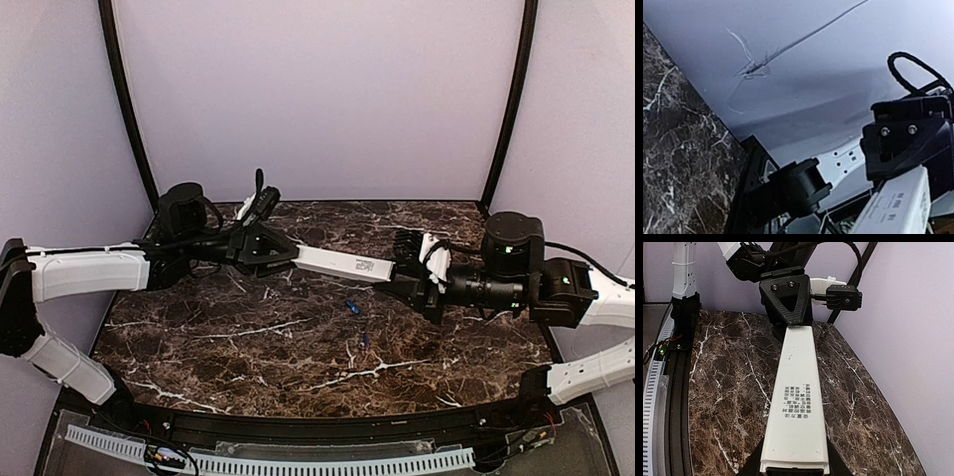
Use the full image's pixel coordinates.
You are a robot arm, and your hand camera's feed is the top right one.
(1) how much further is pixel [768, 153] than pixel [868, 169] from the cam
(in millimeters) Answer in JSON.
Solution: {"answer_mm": 607}
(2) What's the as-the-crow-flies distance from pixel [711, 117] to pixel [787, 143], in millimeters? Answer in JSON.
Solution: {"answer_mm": 212}
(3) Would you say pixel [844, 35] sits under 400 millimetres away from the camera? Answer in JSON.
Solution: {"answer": false}
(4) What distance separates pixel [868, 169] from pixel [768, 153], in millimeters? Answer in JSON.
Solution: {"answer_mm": 620}
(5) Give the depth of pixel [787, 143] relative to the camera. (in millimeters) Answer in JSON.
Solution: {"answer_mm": 818}
